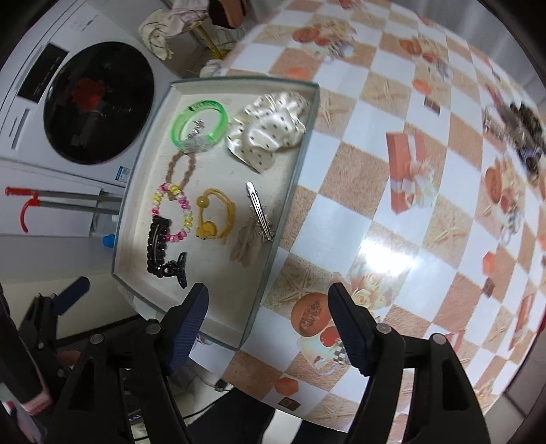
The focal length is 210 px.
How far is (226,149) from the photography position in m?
0.23

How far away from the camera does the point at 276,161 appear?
0.715 feet

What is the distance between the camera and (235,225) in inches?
8.91

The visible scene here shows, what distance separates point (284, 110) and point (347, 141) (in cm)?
8.5

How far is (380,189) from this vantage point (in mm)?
195

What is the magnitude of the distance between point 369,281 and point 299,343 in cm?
10.3

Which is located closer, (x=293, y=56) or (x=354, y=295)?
(x=354, y=295)

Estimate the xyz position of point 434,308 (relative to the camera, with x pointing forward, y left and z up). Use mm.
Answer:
(172, -192, -87)

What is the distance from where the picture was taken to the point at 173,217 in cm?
24.6

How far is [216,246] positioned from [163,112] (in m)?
0.21

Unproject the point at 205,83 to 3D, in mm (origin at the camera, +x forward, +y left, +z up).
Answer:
(219, 82, 200)

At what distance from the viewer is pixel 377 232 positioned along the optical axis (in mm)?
195

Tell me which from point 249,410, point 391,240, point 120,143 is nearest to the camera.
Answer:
point 391,240

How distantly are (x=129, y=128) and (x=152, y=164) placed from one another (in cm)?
66.7

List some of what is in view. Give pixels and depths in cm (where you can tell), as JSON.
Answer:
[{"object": "yellow hair tie", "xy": [215, 218]}, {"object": "checked tablecloth", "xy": [392, 191], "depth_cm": 19.1}, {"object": "black beaded barrette", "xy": [157, 251], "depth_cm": 24.1}, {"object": "white tray", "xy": [290, 191], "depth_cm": 18.6}, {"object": "silver clip", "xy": [261, 211], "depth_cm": 21.7}, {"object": "green bangle", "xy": [200, 124]}]

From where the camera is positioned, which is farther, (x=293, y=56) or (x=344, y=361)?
(x=293, y=56)

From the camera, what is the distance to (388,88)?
0.621ft

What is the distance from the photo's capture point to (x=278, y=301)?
8.61 inches
